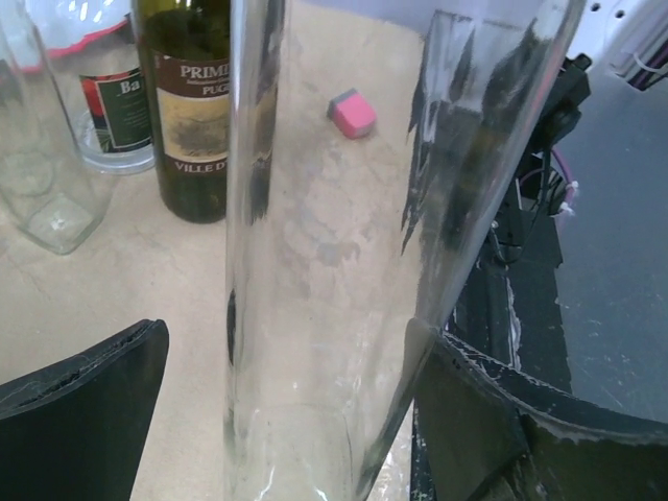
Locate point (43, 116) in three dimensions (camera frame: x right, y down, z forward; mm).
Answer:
(-189, -87, 280)

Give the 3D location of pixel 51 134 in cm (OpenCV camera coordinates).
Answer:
(-19.3, -7.9, 29.4)

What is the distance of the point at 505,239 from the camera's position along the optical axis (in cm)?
45.4

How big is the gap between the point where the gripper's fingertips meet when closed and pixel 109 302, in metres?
0.253

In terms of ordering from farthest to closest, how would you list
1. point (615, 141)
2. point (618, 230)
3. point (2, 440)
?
1. point (615, 141)
2. point (618, 230)
3. point (2, 440)

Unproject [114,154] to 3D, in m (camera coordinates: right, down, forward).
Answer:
(-0.194, -0.084, 0.384)

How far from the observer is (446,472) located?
0.364ft

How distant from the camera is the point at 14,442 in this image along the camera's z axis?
67mm

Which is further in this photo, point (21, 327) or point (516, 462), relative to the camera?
point (21, 327)

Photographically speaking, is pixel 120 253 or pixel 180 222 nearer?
pixel 120 253

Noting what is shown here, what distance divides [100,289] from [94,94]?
15.0 centimetres

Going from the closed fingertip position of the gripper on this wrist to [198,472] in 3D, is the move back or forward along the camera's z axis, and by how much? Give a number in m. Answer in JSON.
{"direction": "forward", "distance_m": 0.148}

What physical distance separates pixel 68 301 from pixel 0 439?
314 millimetres

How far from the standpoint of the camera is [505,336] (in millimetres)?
398

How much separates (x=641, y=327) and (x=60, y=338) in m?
0.511

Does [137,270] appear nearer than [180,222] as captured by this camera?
Yes

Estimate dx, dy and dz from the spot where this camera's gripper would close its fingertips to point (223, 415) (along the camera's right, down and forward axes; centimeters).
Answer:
(-6.0, 8.7, 15.6)

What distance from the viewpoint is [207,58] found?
26.3 cm

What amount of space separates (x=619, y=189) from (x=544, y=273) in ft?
0.624

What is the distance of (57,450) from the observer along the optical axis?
0.260ft

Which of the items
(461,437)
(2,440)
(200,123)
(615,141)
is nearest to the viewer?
(2,440)

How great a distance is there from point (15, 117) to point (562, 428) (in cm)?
32.7

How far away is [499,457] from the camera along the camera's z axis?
0.270ft

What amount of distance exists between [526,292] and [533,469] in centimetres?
38.7

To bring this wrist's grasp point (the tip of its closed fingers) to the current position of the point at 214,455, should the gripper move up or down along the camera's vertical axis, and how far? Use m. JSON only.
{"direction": "down", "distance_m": 0.115}

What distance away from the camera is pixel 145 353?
0.124 m

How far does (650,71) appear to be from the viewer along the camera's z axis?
0.657m
